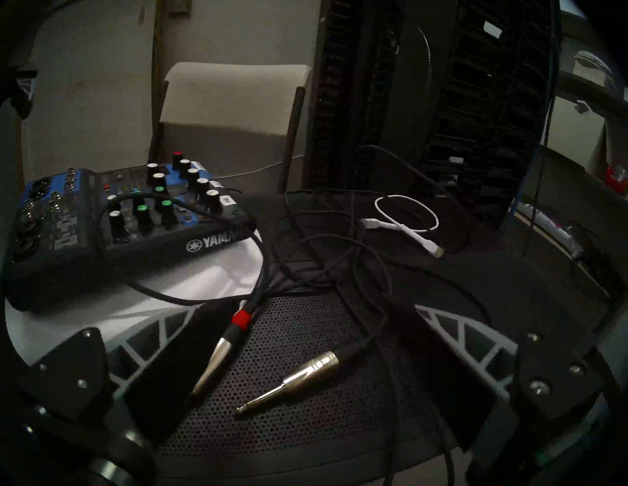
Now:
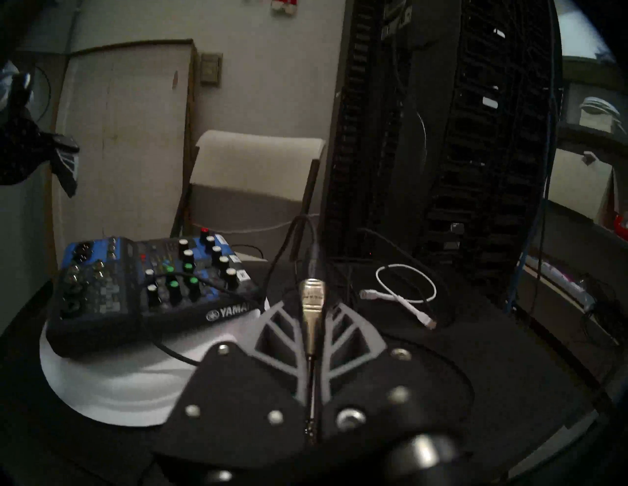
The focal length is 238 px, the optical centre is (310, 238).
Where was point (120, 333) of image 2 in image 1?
[81, 272]
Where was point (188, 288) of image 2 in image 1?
[160, 214]
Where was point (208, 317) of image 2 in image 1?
[189, 247]
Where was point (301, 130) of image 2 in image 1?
[282, 60]
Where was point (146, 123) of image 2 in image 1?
[111, 63]
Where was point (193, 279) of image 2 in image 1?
[166, 202]
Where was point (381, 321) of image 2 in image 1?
[386, 249]
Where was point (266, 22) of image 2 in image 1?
out of view
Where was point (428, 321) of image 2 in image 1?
[435, 249]
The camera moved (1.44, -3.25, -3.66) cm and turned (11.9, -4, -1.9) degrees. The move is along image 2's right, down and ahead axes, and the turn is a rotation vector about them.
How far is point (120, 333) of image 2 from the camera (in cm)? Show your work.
Same point in image 1: (81, 272)
Lens distortion: too large to triangulate
Depth ≈ 16.8 cm
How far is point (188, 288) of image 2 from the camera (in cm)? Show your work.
Same point in image 1: (160, 214)
Lens distortion: too large to triangulate
Depth ≈ 21.9 cm
